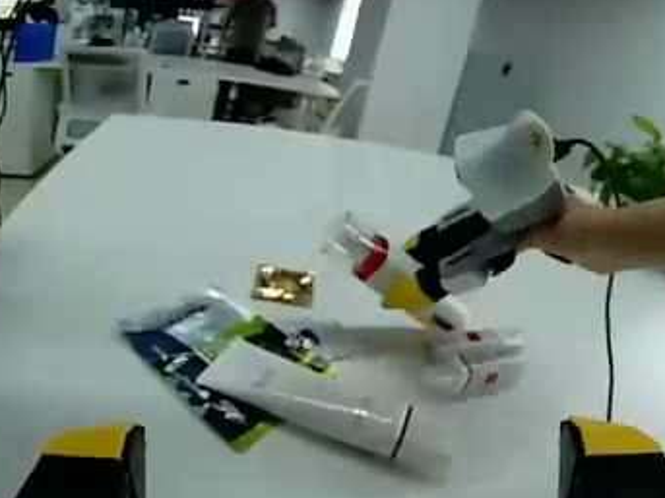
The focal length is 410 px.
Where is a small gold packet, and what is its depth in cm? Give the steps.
Pixel: (285, 285)
Edges: (254, 280), (312, 291)
Size in pixels = sqrt((312 - 254)**2 + (291 - 280)**2) = 59 px
Physical size ~ 6.4 cm
Depth = focal length * physical size / size in pixels = 410 * 6.4 / 59 = 44.5 cm
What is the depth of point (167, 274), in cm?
40.9
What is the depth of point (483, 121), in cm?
355.0
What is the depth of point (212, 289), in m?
0.405
